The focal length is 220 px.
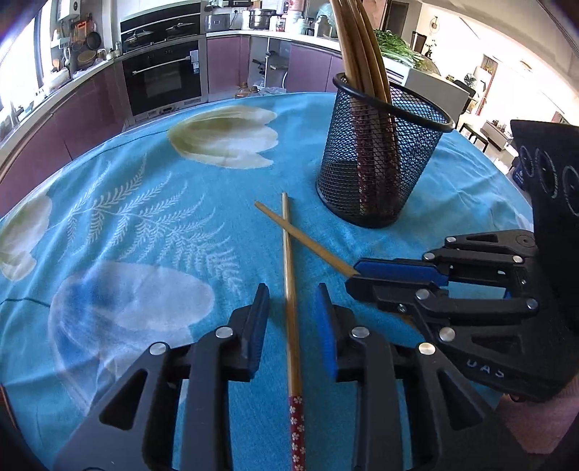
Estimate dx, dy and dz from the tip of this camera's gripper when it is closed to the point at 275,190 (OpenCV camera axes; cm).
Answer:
(-1.3, -7.1, 4.8)

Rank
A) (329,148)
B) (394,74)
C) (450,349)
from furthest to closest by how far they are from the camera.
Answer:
1. (394,74)
2. (329,148)
3. (450,349)

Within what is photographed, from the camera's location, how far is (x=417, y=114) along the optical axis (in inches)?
5.58

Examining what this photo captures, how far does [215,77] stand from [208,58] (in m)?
0.244

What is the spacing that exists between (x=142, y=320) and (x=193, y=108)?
0.249m

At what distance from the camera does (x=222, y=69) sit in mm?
1698

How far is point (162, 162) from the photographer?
0.602 ft

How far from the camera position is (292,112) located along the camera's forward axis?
0.851 ft

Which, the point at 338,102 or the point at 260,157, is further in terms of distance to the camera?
the point at 260,157

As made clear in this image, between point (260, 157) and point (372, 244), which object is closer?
point (372, 244)

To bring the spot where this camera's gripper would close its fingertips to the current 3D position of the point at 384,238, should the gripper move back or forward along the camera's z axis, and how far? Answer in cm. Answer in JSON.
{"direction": "forward", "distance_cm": 3.0}

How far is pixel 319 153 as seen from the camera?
21.6 centimetres

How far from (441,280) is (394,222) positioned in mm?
79

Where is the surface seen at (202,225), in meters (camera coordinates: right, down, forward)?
(-0.063, -0.006, 0.150)

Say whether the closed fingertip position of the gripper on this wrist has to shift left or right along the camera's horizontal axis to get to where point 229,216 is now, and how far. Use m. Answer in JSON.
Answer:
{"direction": "left", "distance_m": 0.045}

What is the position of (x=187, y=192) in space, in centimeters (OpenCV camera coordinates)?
(-8.6, -3.4, 16.8)

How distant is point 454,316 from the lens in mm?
73

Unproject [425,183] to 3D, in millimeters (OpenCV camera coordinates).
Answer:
(149, -57, 212)

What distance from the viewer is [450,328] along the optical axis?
6.7cm

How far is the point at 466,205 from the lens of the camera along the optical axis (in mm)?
201

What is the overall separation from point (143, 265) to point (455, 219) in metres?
0.278

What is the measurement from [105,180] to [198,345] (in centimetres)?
19.3

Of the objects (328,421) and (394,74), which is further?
(394,74)

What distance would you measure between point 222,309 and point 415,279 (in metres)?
0.110

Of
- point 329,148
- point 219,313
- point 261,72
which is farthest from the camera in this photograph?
point 261,72

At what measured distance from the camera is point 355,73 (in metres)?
0.122

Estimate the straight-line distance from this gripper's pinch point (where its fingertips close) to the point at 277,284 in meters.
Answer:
0.010
